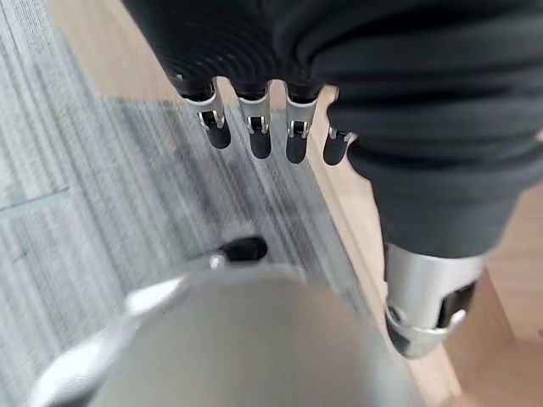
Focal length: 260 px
viewer distance to the surface at (90, 115) - 54.5 cm.
nearest pick (the surface at (300, 79), the surface at (107, 157)) - The surface at (300, 79).
the surface at (478, 259) observed depth - 6.5 cm.
the surface at (40, 13) distance to camera - 54.4 cm.
the surface at (89, 230) depth from viewpoint - 51.6 cm.
